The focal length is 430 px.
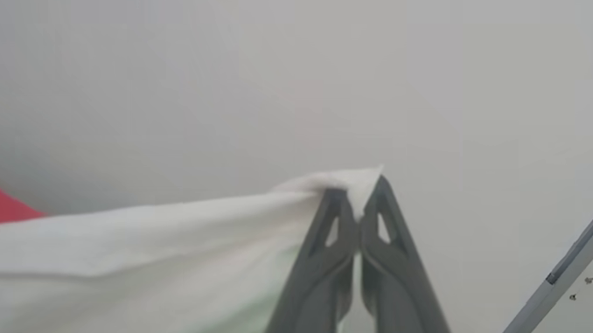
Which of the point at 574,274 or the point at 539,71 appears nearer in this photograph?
the point at 539,71

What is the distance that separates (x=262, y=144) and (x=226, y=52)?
12.9 centimetres

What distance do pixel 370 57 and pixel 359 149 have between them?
0.123 metres

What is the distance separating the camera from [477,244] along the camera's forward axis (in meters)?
0.569

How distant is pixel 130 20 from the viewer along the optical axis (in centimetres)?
55.3

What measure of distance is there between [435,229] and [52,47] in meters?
0.573

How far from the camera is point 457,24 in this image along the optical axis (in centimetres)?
43.2

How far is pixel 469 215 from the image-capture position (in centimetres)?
55.0

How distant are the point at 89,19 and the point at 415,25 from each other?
41.4 centimetres

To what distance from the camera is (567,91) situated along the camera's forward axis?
1.419 feet

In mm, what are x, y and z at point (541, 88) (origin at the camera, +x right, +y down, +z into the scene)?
(268, -83, 440)

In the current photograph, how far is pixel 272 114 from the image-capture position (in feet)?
1.840

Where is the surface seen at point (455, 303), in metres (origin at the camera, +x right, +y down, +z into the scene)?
(0.229, 0.197, 0.627)

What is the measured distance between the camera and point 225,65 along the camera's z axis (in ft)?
1.785

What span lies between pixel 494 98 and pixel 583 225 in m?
0.206

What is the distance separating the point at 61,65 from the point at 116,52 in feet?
0.310

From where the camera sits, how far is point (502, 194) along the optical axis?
0.520 metres

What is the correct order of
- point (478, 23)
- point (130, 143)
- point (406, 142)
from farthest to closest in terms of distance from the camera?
point (130, 143) → point (406, 142) → point (478, 23)

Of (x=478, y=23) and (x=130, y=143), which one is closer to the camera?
(x=478, y=23)

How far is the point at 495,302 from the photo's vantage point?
2.004ft

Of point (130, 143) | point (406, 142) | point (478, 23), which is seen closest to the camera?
point (478, 23)

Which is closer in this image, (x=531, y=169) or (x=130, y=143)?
(x=531, y=169)

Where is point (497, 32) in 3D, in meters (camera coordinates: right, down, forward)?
(0.212, -0.140, 0.425)
